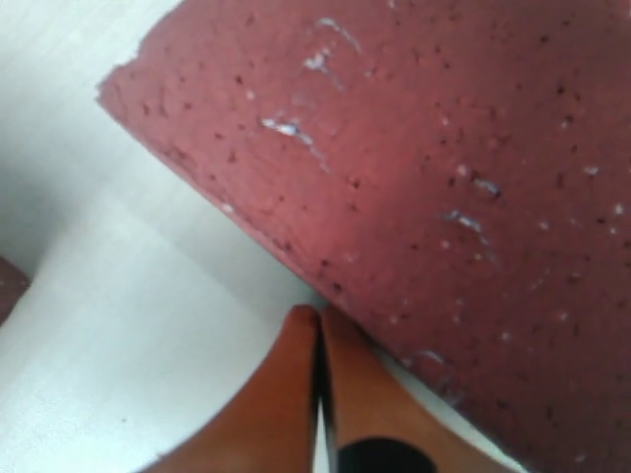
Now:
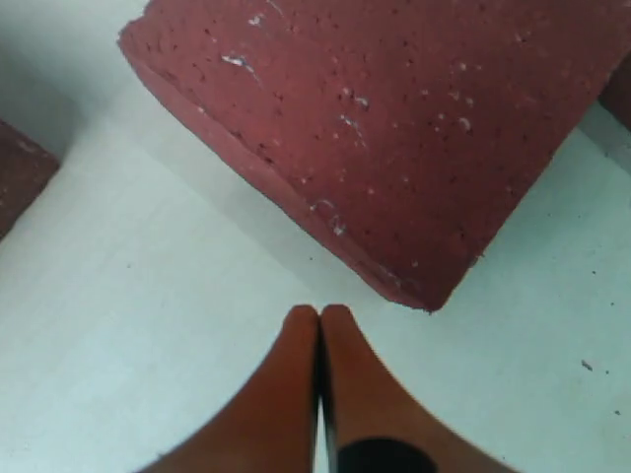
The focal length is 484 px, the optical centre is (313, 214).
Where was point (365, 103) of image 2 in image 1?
[493, 191]
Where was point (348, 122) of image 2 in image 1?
[465, 222]
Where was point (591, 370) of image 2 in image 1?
out of view
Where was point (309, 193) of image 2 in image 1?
[402, 341]
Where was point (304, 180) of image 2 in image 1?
[394, 319]
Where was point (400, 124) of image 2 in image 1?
[552, 224]
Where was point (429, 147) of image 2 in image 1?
[600, 261]
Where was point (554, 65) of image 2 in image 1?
out of view
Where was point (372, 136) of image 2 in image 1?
[505, 245]
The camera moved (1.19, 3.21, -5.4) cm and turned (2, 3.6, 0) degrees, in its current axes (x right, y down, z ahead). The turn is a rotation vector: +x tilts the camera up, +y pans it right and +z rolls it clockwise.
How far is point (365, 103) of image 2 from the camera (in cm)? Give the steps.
Same point in image 1: (493, 191)
Lens distortion: small
Without the rotation = (493, 191) rotated by (-2, -3.6, 0) degrees = (459, 208)
Parallax in y = 208 - 103 = 105 px
Pixels from centre = 208 - 214 = -6 px
Depth = (focal length * move down - pixels from centre * move ahead) / parallax = (484 * 3.21 - (-6) * (-5.4)) / 105 = (1553.64 - 32.4) / 105 = 1521.24 / 105 = 14.5 cm
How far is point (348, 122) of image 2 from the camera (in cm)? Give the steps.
Same point in image 1: (465, 222)
Lens distortion: small
Without the rotation = (465, 222) rotated by (-2, -3.6, 0) degrees = (432, 239)
Parallax in y = 239 - 122 = 117 px
Pixels from centre = 239 - 214 = 25 px
Depth = (focal length * move down - pixels from centre * move ahead) / parallax = (484 * 3.21 - 25 * (-5.4)) / 117 = (1553.64 - (-135)) / 117 = 1688.64 / 117 = 14.4 cm
